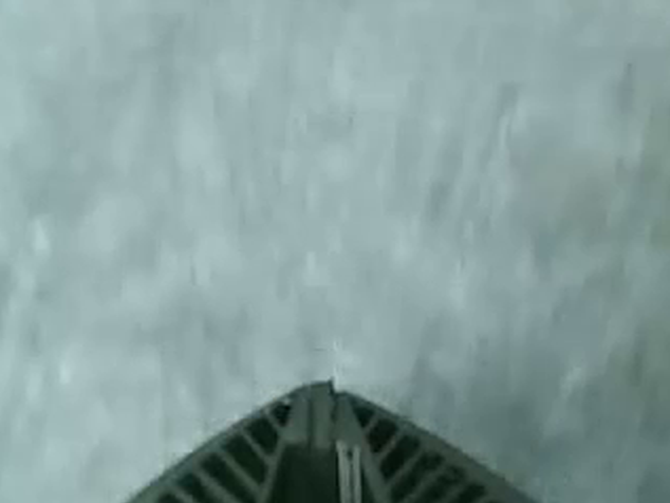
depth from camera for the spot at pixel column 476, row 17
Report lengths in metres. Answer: 0.21 m
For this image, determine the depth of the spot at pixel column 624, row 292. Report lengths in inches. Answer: 7 in
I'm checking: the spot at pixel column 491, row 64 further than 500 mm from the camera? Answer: No
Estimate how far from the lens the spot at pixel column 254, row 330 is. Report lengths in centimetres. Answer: 19 cm
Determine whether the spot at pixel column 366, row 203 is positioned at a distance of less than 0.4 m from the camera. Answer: Yes
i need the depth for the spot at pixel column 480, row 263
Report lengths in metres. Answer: 0.19 m
